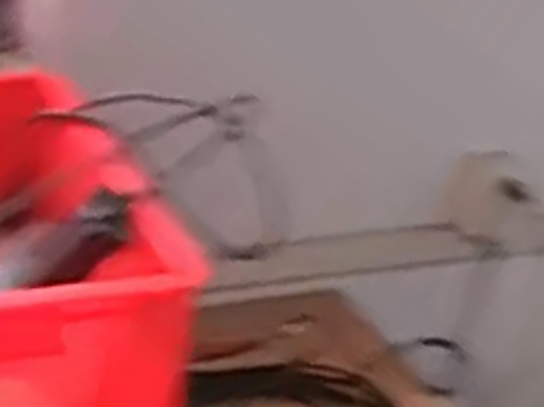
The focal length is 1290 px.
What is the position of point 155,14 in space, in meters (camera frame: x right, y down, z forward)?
(-0.116, -0.189, 1.284)

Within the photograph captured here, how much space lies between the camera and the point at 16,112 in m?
1.136

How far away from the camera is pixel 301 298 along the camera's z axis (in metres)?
1.365

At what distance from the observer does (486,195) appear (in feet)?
4.830

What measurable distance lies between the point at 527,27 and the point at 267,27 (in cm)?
29.2

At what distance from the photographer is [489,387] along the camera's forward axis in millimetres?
1480

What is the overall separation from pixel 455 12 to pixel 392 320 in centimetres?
34.1

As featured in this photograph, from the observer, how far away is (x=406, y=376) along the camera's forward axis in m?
1.328

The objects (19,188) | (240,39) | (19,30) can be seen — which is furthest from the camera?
(240,39)

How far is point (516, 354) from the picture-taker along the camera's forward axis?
1.491 metres

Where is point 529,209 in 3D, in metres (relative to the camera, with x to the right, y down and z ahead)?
(0.285, 0.006, 1.465)

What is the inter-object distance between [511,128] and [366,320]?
0.269 metres

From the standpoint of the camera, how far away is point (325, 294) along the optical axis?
1392 millimetres

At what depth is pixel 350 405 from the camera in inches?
46.27

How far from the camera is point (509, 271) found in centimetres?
147.0

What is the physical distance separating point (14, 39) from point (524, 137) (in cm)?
58.7

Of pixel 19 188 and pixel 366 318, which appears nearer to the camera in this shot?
pixel 19 188

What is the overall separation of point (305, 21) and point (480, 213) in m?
0.294

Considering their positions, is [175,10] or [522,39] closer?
[175,10]

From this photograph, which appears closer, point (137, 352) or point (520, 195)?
point (137, 352)

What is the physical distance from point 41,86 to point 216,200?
19.7cm

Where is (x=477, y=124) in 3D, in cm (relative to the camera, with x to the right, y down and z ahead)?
(22.6, -8.8, 145.0)

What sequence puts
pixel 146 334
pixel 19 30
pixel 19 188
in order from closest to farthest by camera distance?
pixel 146 334 → pixel 19 188 → pixel 19 30
